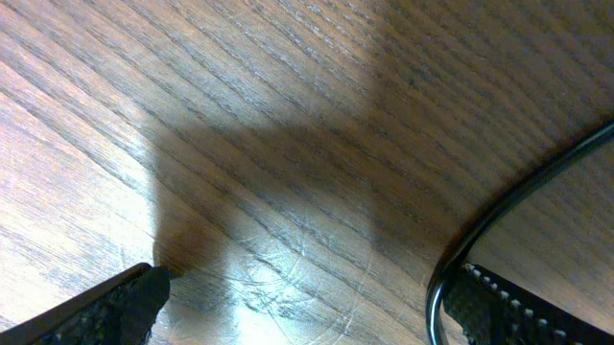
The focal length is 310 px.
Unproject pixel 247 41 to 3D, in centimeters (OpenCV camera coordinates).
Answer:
(-1.5, -3.3, 7.8)

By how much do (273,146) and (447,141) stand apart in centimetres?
4.7

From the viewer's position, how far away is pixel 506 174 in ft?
0.279

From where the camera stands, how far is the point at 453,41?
7.6 cm

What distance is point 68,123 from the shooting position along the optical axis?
0.280 ft

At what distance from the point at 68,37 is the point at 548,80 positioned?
0.123m

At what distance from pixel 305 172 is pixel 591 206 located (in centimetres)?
8.1

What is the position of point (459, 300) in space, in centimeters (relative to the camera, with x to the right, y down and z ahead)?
(4.2, 3.6, 8.7)

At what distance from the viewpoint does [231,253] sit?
0.095 m

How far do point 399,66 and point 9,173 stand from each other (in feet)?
0.376

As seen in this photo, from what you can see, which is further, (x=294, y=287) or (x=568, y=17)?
(x=294, y=287)

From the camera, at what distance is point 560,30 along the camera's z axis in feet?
0.244

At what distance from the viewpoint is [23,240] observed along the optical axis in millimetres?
96

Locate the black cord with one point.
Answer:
(519, 192)

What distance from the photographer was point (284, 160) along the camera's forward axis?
0.086m

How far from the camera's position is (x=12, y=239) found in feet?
0.316
